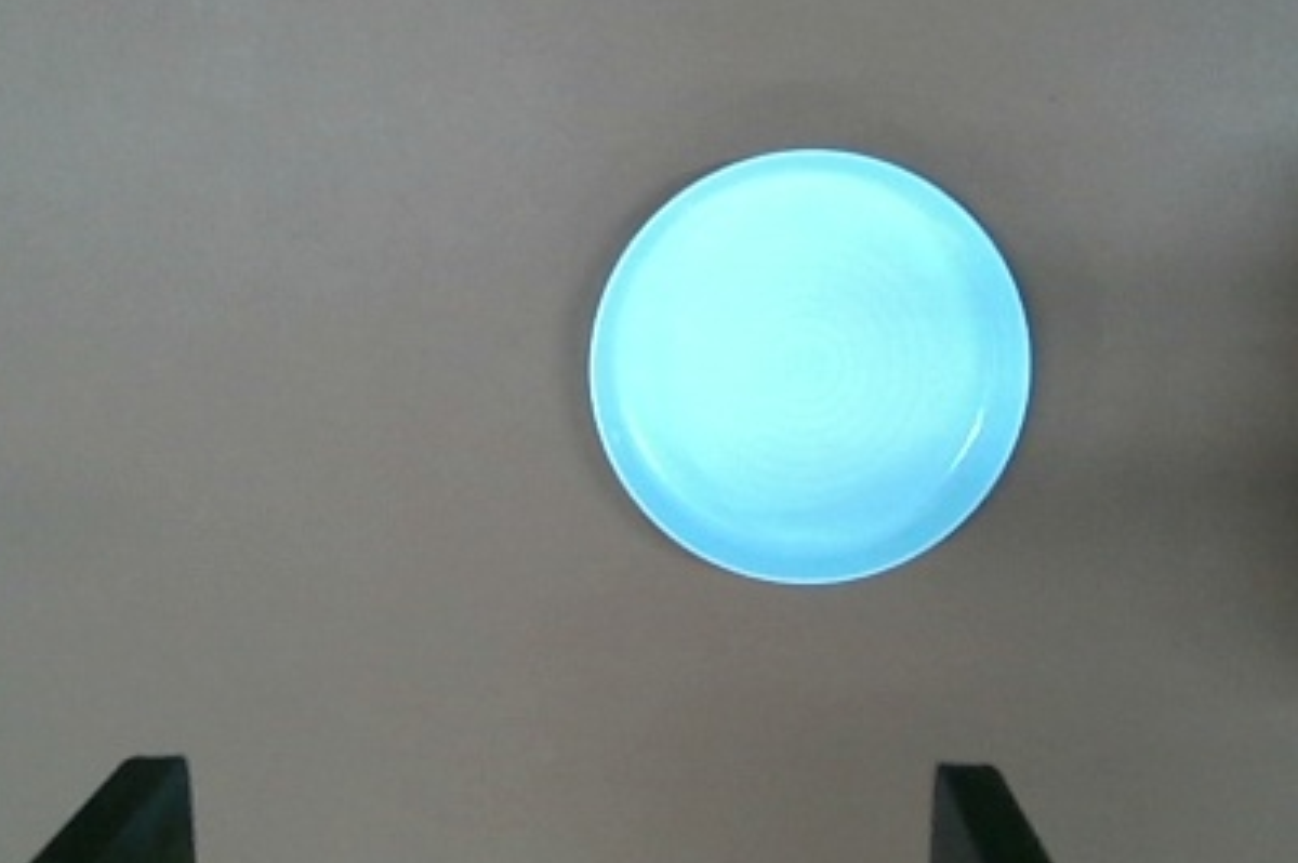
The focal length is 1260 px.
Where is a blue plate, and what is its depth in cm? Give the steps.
Pixel: (812, 352)
Endpoints: (655, 522), (965, 212)
Span in pixels = √((965 − 655)² + (522 − 212)²) = 438 px
Physical span ≈ 18.5 cm
Depth = focal length × physical span ÷ span in pixels = 1260 × 18.5 ÷ 438 = 53.2 cm
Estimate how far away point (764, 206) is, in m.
0.530
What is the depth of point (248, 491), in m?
0.567
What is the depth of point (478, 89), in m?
0.537
